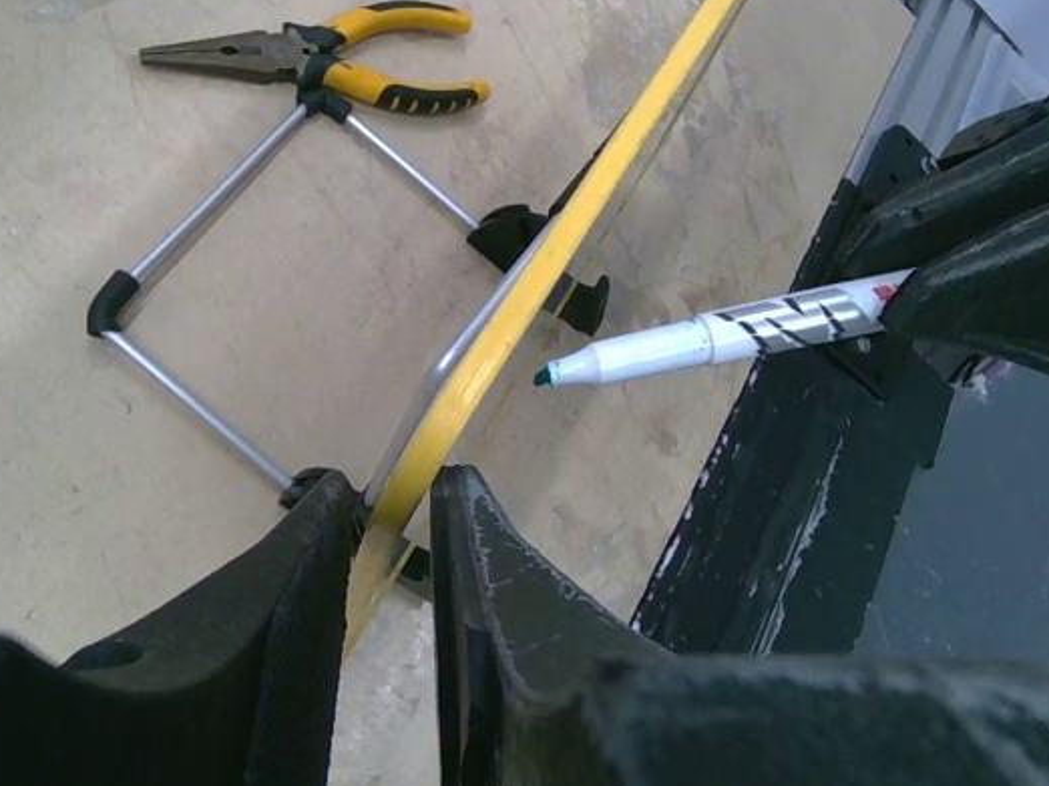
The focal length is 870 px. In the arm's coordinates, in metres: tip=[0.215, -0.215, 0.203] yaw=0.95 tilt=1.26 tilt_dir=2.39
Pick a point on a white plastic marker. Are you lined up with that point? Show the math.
White plastic marker: at (816, 316)
Going straight down, the gripper lands at: (403, 481)
Offset right in the picture ≈ 0.064 m
Offset up in the picture ≈ 0.029 m
Picture right, in the arm's axes = (cos(yaw), sin(yaw)) = (cos(0.95), sin(0.95)) = (0.582, 0.813)
Picture up, in the arm's axes = (-sin(yaw), cos(yaw)) = (-0.813, 0.582)
Move = offset right × picture right + offset up × picture up = 0.064 × (0.582, 0.813) + 0.029 × (-0.813, 0.582) = (0.014, 0.069) m
New position = tip + move = (0.215, -0.215) + (0.014, 0.069) = (0.229, -0.146) m
Distance to move = √(0.014² + 0.069²) = 0.070 m
Lined up (within 0.02 m)? 0.070 ≥ 0.02, so no
